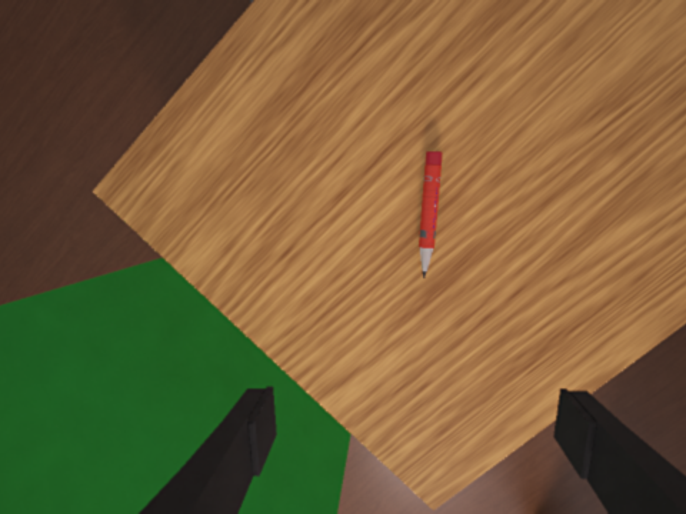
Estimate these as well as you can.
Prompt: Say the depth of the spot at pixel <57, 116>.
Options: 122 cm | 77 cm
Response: 122 cm

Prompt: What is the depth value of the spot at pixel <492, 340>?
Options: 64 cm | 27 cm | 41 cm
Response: 41 cm

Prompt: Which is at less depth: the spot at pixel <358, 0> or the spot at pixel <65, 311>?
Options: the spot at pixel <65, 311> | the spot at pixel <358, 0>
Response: the spot at pixel <358, 0>

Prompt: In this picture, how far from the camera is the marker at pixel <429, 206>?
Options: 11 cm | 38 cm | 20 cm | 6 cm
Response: 38 cm

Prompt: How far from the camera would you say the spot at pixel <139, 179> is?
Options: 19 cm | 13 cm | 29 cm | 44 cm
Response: 44 cm

